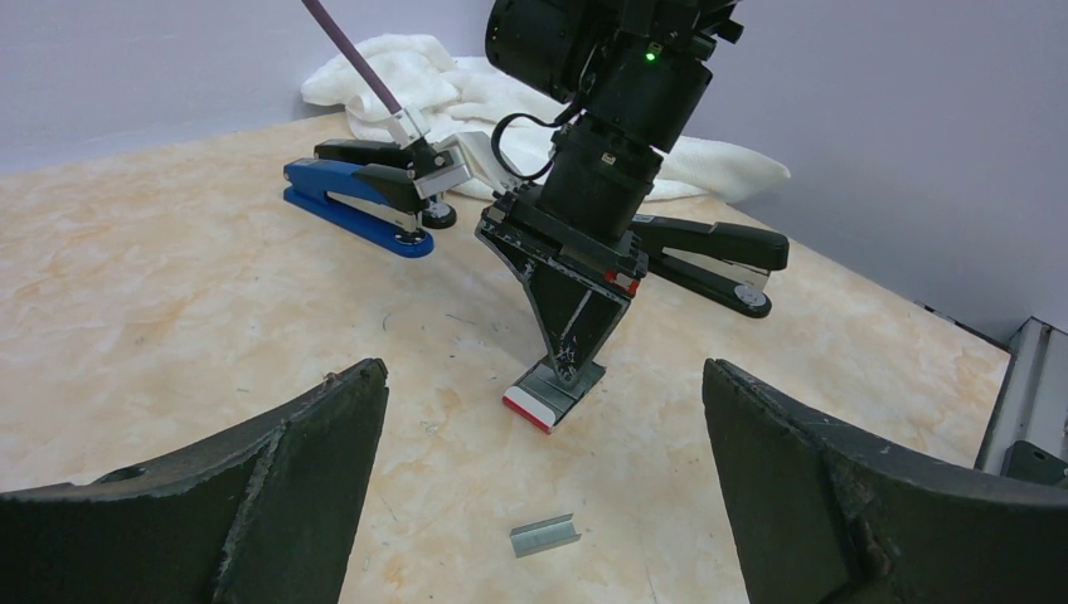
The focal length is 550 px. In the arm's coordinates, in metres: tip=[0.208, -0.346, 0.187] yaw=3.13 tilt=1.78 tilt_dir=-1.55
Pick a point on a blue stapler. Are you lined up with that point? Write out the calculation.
Blue stapler: at (350, 183)
Spot straight below the gripper: below the picture
Error right in the picture ~ -0.144 m
Error up in the picture ~ 0.312 m
Picture right, in the arm's axes = (cos(yaw), sin(yaw)) = (cos(3.13), sin(3.13)) = (-1.000, 0.012)
Picture up, in the arm's axes = (-sin(yaw), cos(yaw)) = (-0.012, -1.000)
Move = error right * picture right + error up * picture up = -0.144 * (-1.000, 0.012) + 0.312 * (-0.012, -1.000) = (0.140, -0.314) m
Goal = tip + move = (0.208, -0.346) + (0.140, -0.314) = (0.348, -0.660) m
Length of the move = sqrt(0.140**2 + (-0.314)**2) = 0.344 m
Lined up (within 0.02 m)? 0.344 >= 0.02, so no
